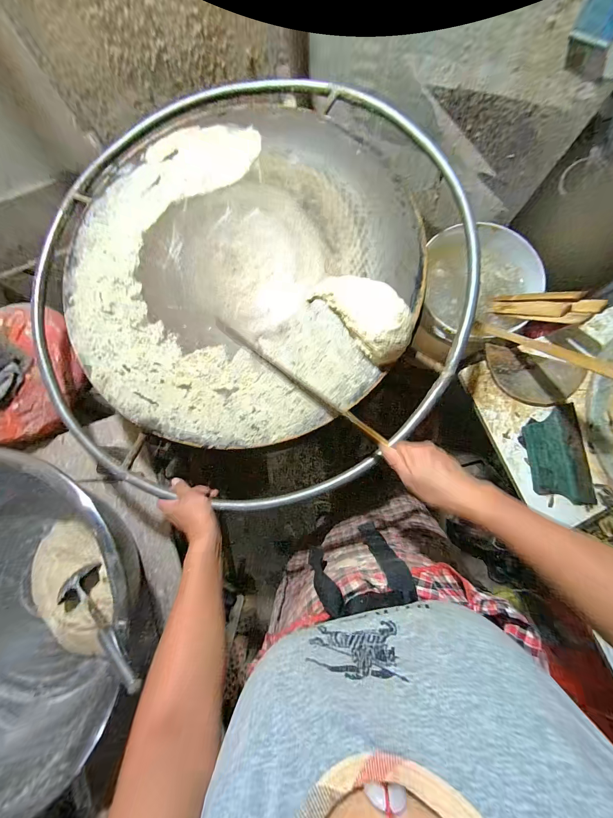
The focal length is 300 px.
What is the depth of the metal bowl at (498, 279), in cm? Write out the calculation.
Endpoints: (425, 283), (546, 283)
True size ~ 29.1 cm
Apparent size = 546 - 425 = 121 px
Distance from the camera = focal length * true size / apparent size = 300 * 29.1 / 121 = 72.1 cm
